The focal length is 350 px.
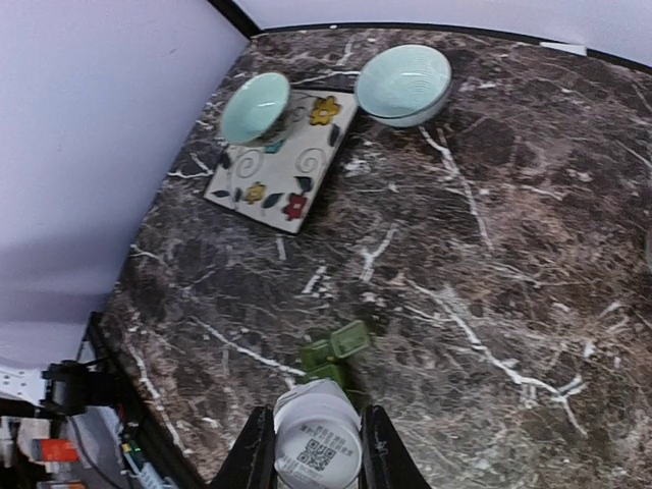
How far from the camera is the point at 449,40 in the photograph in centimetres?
39.4

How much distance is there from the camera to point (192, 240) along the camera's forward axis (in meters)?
0.531

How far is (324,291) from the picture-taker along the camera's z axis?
383mm

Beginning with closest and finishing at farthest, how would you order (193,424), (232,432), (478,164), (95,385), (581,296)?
1. (581,296)
2. (478,164)
3. (232,432)
4. (193,424)
5. (95,385)

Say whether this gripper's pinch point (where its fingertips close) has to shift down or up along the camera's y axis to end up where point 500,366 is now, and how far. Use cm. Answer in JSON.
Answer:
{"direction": "down", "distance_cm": 5.5}

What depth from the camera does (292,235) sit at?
1.335 ft

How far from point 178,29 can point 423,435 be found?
30.91 inches

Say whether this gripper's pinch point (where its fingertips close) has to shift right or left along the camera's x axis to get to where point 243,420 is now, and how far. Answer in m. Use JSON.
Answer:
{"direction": "left", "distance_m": 0.089}

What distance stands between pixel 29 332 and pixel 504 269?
0.829 meters

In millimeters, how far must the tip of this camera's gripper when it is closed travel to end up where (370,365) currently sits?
253

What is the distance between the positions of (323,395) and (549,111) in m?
0.378

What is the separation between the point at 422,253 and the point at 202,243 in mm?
330

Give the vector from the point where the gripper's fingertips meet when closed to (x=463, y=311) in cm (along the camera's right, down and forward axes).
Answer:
(13.5, 0.9, 20.7)

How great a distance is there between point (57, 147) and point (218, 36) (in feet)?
1.342

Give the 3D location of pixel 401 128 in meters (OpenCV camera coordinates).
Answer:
(0.102, -0.139, 0.394)

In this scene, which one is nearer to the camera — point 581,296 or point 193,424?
point 581,296

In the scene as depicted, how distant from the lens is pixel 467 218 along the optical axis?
0.324m

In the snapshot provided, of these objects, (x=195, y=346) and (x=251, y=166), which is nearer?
(x=195, y=346)

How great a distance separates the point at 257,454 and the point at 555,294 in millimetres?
295

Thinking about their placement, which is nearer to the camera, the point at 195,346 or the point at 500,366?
the point at 500,366

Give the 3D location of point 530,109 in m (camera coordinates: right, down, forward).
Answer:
(0.235, -0.150, 0.315)

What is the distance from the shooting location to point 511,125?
32.3 centimetres

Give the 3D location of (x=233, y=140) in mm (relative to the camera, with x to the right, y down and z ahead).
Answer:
(-110, -140, 442)

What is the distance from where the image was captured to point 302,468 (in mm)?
79

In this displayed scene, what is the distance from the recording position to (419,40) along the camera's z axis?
42.1 cm

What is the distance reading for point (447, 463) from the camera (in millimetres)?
261

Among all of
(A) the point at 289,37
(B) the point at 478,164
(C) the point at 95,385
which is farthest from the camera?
(A) the point at 289,37
